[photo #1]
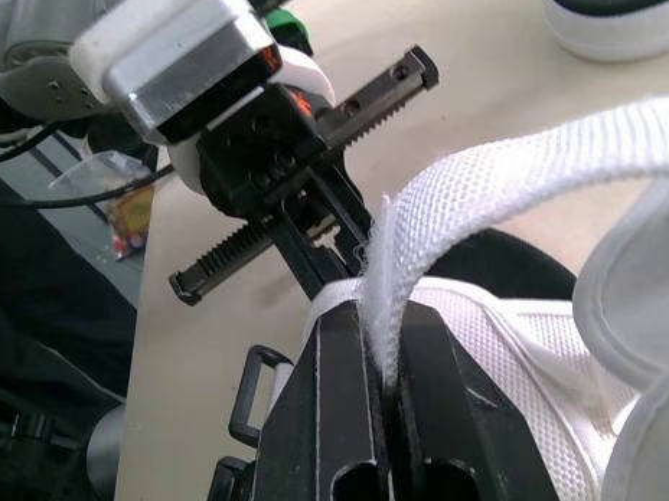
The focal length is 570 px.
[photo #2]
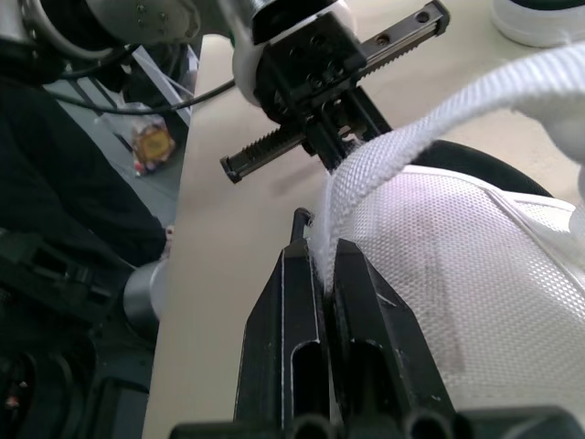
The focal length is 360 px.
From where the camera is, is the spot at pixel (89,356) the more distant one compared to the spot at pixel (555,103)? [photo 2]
Yes

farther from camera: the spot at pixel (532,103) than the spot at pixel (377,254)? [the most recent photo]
No

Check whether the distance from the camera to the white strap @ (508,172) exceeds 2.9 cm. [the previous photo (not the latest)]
Yes

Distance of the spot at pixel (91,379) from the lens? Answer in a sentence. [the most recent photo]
The distance between the camera and the spot at pixel (91,379) comes out to 26.9 cm.

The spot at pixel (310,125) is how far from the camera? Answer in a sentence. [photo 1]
Judging by eye, the spot at pixel (310,125) is 17.7 cm from the camera.

